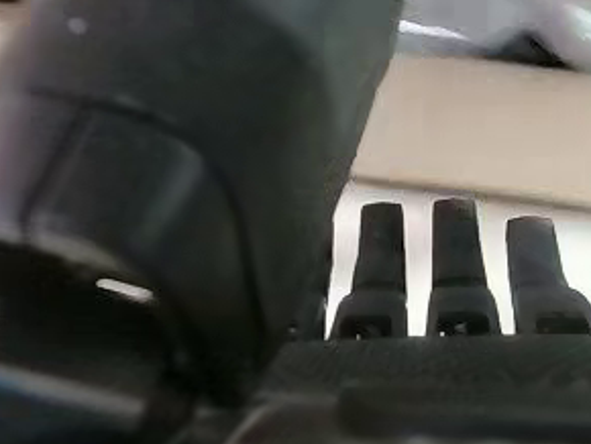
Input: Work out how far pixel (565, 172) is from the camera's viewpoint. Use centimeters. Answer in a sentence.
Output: The depth is 34.1 cm.
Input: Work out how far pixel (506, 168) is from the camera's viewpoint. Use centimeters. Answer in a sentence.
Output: The depth is 35.2 cm.
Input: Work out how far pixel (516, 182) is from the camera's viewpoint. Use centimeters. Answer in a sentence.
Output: The depth is 35.0 cm.
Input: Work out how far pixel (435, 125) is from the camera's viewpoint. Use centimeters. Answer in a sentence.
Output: The depth is 36.7 cm.
